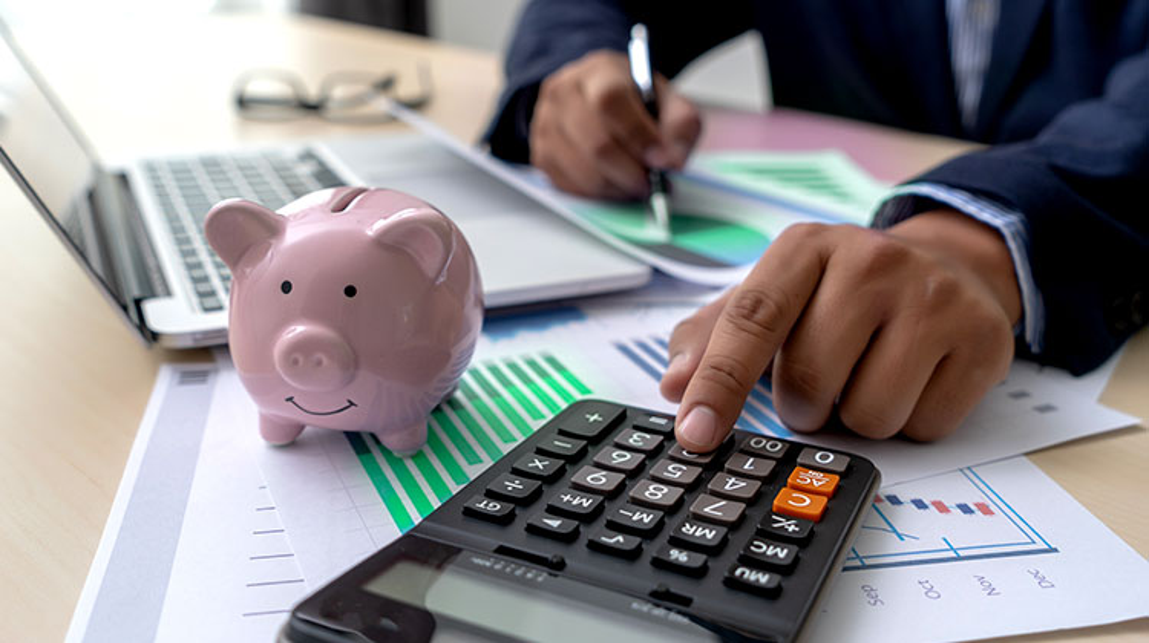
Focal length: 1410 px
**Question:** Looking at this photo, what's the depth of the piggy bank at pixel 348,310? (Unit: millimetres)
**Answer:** Approx. 473mm.

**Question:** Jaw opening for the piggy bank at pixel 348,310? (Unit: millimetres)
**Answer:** Approx. 96mm.

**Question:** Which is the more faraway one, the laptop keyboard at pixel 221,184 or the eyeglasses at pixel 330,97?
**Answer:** The eyeglasses.

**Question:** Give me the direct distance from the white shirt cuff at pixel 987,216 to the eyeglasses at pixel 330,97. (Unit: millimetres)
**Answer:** Approx. 557mm.

